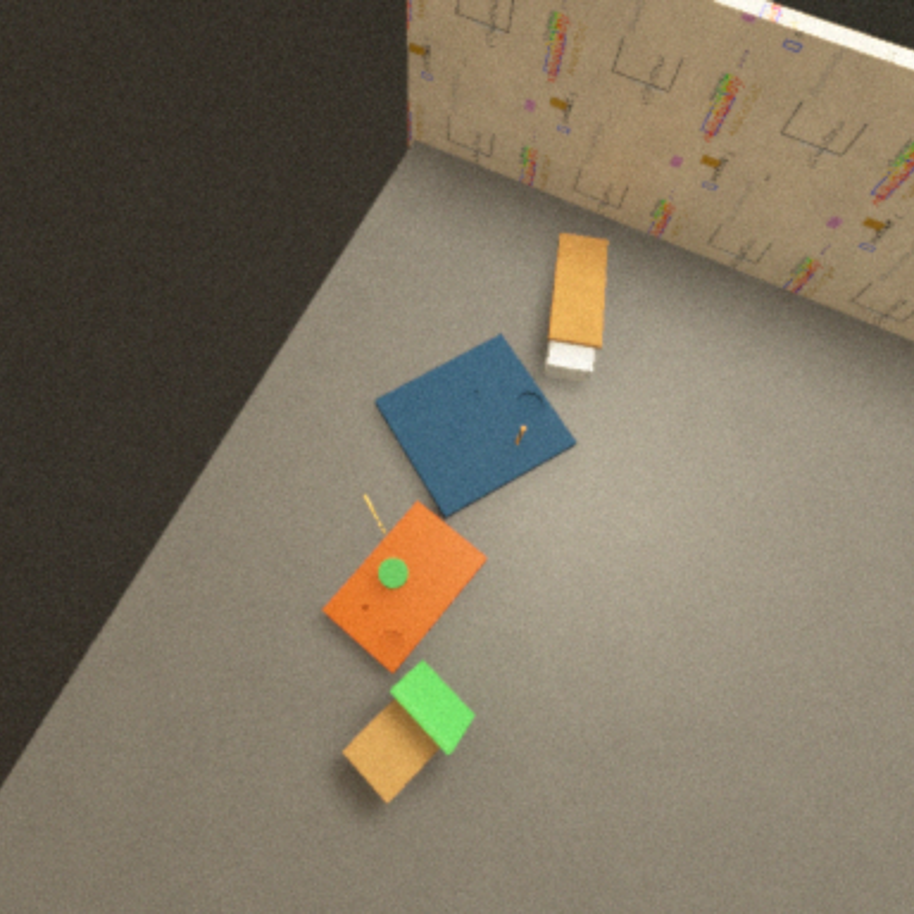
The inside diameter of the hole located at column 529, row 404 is 3.3 cm.
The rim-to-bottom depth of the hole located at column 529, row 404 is 0.7 cm.
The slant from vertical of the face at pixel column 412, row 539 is 90°.
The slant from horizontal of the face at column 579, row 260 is 13°.
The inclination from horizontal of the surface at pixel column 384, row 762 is 0°.
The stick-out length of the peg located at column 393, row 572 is 1.4 cm.
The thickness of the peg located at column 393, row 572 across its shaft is 3.3 cm.
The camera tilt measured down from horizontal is 71°.
